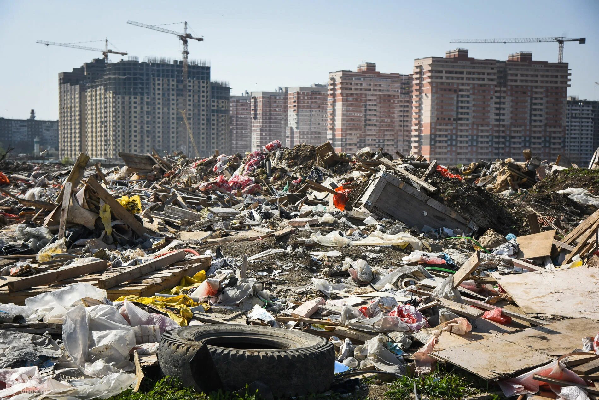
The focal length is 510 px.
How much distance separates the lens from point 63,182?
18.6 m

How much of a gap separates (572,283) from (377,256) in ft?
8.98

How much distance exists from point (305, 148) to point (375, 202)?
7.96 metres

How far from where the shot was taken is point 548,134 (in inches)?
2721

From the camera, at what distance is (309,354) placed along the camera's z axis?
3.48 metres

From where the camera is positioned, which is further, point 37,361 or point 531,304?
point 531,304

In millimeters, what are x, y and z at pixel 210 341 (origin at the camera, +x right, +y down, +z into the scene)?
(-663, 1057, 3807)

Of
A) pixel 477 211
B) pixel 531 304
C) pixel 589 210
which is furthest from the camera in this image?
pixel 589 210

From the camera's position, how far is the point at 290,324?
4.86 metres

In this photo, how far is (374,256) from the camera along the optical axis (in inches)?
295

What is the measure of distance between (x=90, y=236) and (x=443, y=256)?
582 centimetres

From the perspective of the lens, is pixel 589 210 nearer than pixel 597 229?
No

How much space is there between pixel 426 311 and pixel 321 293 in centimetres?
134

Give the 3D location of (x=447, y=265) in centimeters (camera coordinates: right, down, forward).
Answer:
(200, 88, 688)

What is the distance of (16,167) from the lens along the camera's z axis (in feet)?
84.5

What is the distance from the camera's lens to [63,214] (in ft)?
28.3

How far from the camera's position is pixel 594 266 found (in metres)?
5.85

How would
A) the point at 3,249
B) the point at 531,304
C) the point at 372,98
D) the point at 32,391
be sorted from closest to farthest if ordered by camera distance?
the point at 32,391, the point at 531,304, the point at 3,249, the point at 372,98

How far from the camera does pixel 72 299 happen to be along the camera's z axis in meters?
4.75

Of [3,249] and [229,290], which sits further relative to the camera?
[3,249]

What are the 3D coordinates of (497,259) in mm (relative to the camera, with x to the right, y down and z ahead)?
(2820, 840, 7266)

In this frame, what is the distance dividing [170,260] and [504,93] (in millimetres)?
72224

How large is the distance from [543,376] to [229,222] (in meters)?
7.85
